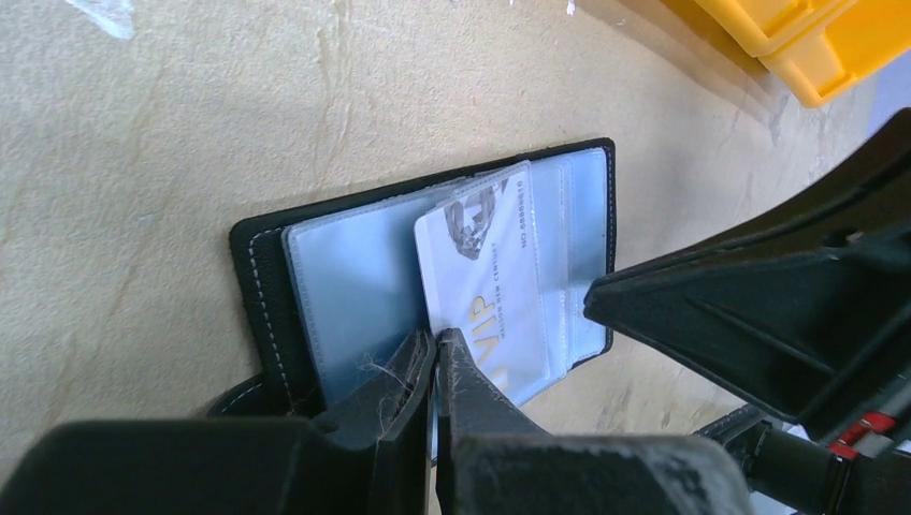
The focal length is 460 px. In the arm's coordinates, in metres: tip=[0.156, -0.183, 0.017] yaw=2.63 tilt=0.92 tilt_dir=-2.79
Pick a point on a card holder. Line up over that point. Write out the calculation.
Card holder: at (289, 383)
Going straight down, the gripper lands at: (416, 330)
Error right in the image ≈ -0.046 m
Error up in the image ≈ -0.003 m
Image right, in the arm's axes = (cos(yaw), sin(yaw)) = (cos(2.63), sin(2.63)) = (-0.872, 0.490)
Image up, in the arm's axes = (-sin(yaw), cos(yaw)) = (-0.490, -0.872)
Move = error right · image right + error up · image up = -0.046 · (-0.872, 0.490) + (-0.003) · (-0.490, -0.872) = (0.042, -0.020) m
Goal = tip + move = (0.156, -0.183) + (0.042, -0.020) = (0.198, -0.203) m
Distance to move = √(0.042² + (-0.020)²) = 0.047 m
Lined up already (within 0.02 m)? 0.047 ≥ 0.02, so no
